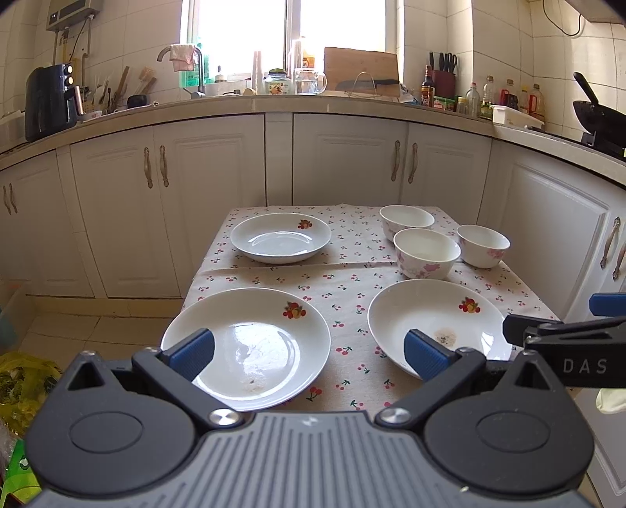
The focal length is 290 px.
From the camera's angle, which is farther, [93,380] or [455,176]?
[455,176]

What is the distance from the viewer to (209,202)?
3.021 feet

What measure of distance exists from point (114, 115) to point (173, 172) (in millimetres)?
294

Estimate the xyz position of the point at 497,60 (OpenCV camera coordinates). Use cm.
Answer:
(88.0, -95.3, 90.5)

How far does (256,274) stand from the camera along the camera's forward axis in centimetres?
45.1

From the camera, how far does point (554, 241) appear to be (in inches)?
25.54

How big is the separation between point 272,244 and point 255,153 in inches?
18.01

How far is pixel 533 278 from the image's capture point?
750 mm

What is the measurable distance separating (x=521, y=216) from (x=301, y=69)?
2.929 ft

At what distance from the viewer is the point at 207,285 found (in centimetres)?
42.2

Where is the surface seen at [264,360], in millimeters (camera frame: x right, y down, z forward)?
(-49, 105, 298)

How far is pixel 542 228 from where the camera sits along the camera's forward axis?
2.297 ft

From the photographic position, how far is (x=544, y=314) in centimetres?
34.5

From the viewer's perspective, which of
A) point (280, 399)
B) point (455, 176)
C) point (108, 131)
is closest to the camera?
point (280, 399)

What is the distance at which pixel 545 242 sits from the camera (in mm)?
689

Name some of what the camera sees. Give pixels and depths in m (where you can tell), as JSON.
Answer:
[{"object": "cherry-print tablecloth", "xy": [344, 285], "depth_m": 0.429}, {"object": "wok", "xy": [599, 113]}, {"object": "back bowl", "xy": [405, 219]}, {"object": "yellow bag", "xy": [24, 379]}, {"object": "air fryer", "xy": [49, 102]}]

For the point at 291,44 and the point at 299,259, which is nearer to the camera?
the point at 299,259

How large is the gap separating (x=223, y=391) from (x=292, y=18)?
1.565 metres
